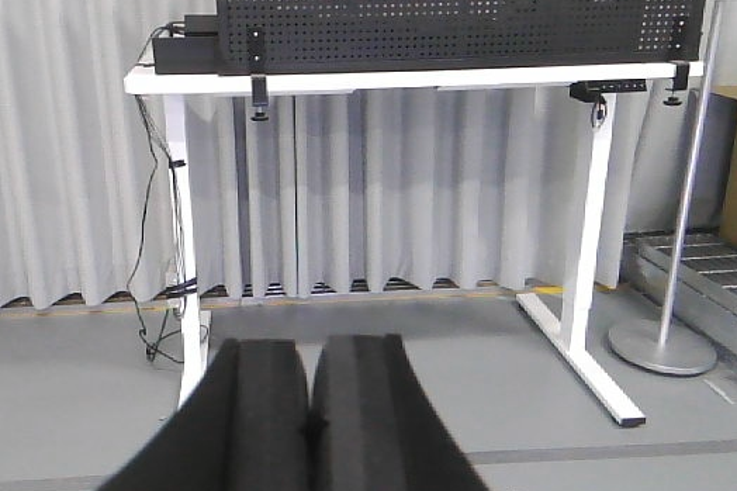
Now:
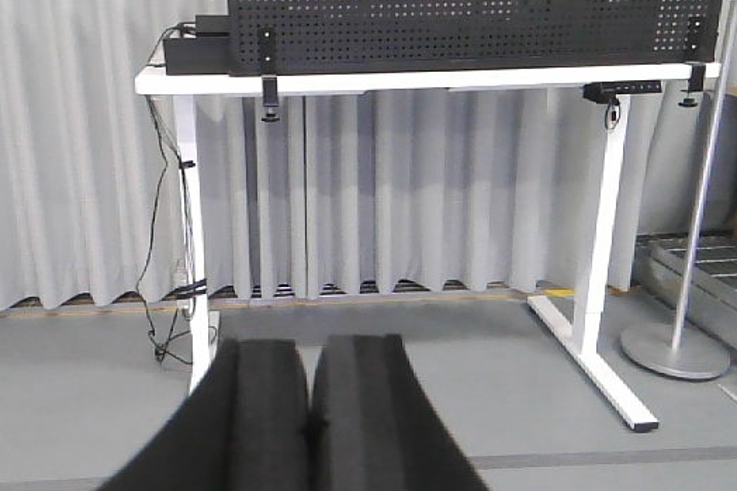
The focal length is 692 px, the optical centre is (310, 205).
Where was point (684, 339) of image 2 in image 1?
[670, 336]
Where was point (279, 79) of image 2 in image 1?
[268, 78]
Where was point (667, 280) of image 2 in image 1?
[654, 277]
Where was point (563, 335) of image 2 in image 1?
[551, 332]
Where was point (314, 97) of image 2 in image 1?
[303, 97]
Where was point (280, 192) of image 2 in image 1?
[271, 191]
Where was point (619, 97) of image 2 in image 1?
[605, 96]
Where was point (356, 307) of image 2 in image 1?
[347, 305]
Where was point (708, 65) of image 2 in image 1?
[692, 64]
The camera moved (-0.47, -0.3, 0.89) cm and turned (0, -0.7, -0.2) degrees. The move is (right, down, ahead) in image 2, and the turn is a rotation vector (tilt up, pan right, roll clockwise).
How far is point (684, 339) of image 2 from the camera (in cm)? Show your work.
Match in image 1: (670, 336)
Lens distortion: small
With the camera's turn undone = (670, 336) rotated by (0, 0.7, 0.2) degrees = (680, 338)
Parallax in x = 680 - 684 = -4 px, too small to triangulate
Depth by eye: about 200.3 cm
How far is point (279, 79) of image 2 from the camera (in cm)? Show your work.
Match in image 1: (268, 78)
Lens distortion: small
With the camera's turn undone = (268, 78) rotated by (0, 0.7, 0.2) degrees = (277, 78)
Parallax in x = 277 - 279 = -2 px, too small to triangulate
Depth by eye: about 134.1 cm
